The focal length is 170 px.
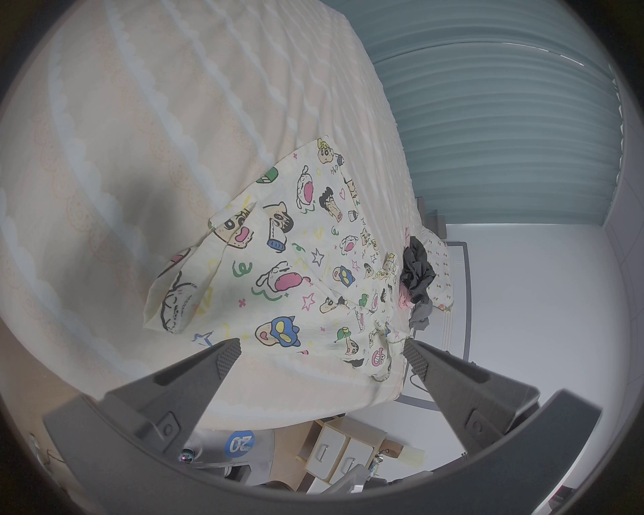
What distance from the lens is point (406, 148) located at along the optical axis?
123.8 centimetres

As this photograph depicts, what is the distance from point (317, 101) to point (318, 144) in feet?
0.330

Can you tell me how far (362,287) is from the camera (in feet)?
1.214

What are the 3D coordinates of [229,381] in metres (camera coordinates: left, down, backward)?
(0.091, 0.122, -0.137)

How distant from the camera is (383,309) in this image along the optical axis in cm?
50.3

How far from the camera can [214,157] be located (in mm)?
128

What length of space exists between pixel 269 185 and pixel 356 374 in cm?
44.0

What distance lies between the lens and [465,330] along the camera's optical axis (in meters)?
1.005

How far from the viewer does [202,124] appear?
0.374 ft

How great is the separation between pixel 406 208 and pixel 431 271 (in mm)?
371

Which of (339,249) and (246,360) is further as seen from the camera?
(339,249)

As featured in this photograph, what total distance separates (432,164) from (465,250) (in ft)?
2.826

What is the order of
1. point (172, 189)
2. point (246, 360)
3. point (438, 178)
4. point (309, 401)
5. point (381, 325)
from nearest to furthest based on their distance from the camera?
1. point (172, 189)
2. point (246, 360)
3. point (309, 401)
4. point (381, 325)
5. point (438, 178)

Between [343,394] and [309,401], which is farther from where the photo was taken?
[343,394]

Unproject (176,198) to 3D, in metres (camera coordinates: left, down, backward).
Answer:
(0.113, -0.046, -0.108)

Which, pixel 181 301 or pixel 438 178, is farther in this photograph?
pixel 438 178

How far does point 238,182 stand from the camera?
151mm

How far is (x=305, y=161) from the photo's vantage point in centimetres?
21.8

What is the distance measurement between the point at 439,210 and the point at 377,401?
1845 mm

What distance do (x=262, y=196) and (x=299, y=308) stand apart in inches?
5.28

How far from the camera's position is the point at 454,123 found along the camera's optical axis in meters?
0.891

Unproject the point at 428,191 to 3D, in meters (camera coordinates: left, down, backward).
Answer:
(-1.076, -0.668, -1.514)

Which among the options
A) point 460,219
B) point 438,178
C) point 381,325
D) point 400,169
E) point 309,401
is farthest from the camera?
point 460,219
